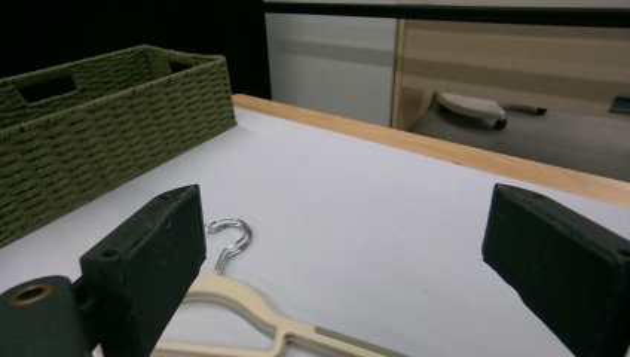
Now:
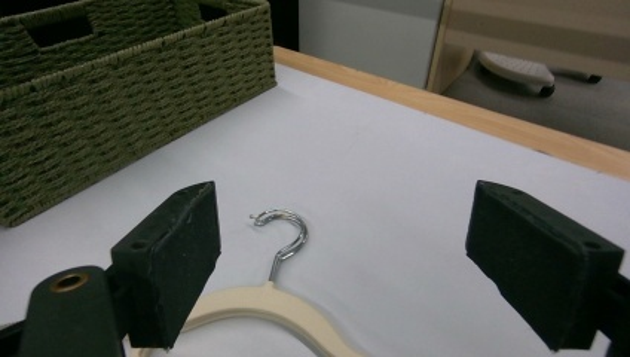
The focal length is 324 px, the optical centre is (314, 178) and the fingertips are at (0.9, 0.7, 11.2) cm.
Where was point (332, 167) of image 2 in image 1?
[278, 185]
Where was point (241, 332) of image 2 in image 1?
[189, 312]
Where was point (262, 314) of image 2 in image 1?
[207, 297]
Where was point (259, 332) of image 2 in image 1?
[204, 312]
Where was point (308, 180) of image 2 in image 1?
[256, 196]
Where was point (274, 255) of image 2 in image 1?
[221, 252]
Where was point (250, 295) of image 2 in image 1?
[198, 281]
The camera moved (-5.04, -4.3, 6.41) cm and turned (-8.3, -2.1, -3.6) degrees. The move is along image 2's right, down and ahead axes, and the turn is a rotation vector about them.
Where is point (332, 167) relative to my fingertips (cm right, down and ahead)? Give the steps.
Same point in image 1: (278, 185)
Lens distortion: small
Without the rotation = (278, 185) rotated by (8.3, 2.1, 3.6) degrees = (291, 136)
Parallax in x = 291 - 332 = -41 px
Pixels from centre = 291 - 314 = -23 px
Depth = (focal length × move right - pixels from centre × move ahead) / parallax = (324 × (-5.04) - (-23) × 6.41) / (-41) = (-1632.96 - (-147.43)) / (-41) = -1485.53 / (-41) = 36.2 cm
Right of the camera = (x - centre x) × depth / focal length = (332 - 314) × 36.2 / 324 = 2.0 cm
Down from the camera = (y - centre y) × depth / focal length = (167 - 178) × 36.2 / 324 = -1.2 cm
Offset = (right, down, depth) - fingertips = (2.0, -1.2, 36.2) - (0.9, 0.7, 11.2) = (1.1, -1.9, 25.0) cm
Is that point where the fingertips would close? no
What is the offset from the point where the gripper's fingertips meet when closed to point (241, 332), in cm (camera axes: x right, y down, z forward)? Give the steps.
Same point in image 1: (189, 312)
Lens distortion: small
Without the rotation = (189, 312) rotated by (8.3, 2.1, 3.6) degrees = (201, 251)
Parallax in y = 251 - 332 = -81 px
Pixels from centre = 251 - 178 = 73 px
Depth = (focal length × move down - pixels from centre × move ahead) / parallax = (324 × (-4.3) - 73 × 6.41) / (-81) = (-1393.2 - 467.93) / (-81) = -1861.13 / (-81) = 23.0 cm
Right of the camera = (x - centre x) × depth / focal length = (241 - 314) × 23.0 / 324 = -5.2 cm
Down from the camera = (y - centre y) × depth / focal length = (332 - 178) × 23.0 / 324 = 10.9 cm
Offset = (right, down, depth) - fingertips = (-5.2, 10.9, 23.0) - (0.9, 0.7, 11.2) = (-6.1, 10.2, 11.8) cm
Is that point where the fingertips would close? no
